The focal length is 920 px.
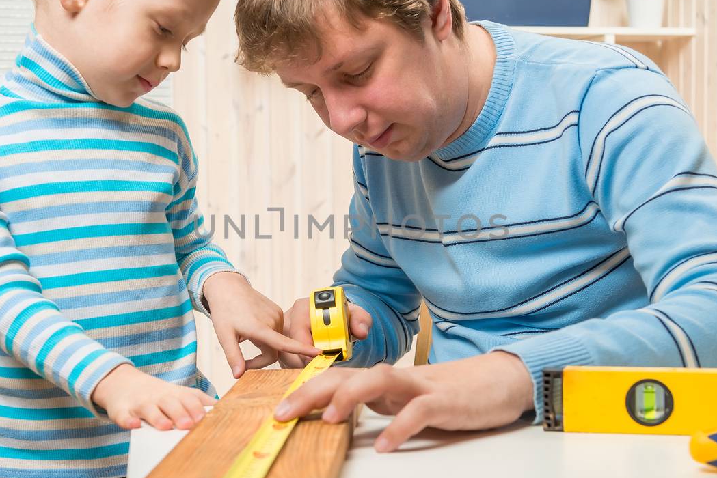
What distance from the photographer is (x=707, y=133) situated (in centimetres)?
283

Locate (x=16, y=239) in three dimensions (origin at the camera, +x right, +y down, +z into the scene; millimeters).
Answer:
(-398, 0, 1074)

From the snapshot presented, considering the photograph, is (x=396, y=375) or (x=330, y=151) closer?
(x=396, y=375)

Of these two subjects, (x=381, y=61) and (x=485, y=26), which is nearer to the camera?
(x=381, y=61)

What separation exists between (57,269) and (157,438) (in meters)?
0.39

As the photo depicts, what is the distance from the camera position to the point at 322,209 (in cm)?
295

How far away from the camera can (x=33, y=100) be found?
3.71ft

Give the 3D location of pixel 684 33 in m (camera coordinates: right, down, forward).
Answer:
(1.00, -0.63, 2.85)

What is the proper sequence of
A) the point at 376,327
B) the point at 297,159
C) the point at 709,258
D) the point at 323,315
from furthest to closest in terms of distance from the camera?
the point at 297,159 → the point at 376,327 → the point at 323,315 → the point at 709,258

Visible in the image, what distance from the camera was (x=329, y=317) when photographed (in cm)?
106

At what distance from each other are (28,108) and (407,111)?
0.47 meters

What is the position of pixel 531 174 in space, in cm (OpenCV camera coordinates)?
(21, -8, 111)

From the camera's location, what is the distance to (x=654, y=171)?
968 mm

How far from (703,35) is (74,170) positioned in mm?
2278

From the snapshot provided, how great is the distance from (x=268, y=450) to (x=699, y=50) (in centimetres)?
258

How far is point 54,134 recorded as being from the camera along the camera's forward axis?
3.68 ft

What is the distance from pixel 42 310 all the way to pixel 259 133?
1978 millimetres

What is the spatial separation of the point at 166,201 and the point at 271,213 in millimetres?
1725

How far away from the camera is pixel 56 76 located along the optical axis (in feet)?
3.71

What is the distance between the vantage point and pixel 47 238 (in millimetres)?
1086

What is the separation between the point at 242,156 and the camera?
289cm

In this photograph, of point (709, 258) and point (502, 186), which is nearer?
point (709, 258)

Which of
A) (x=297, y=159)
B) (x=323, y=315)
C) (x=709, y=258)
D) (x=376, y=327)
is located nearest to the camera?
(x=709, y=258)
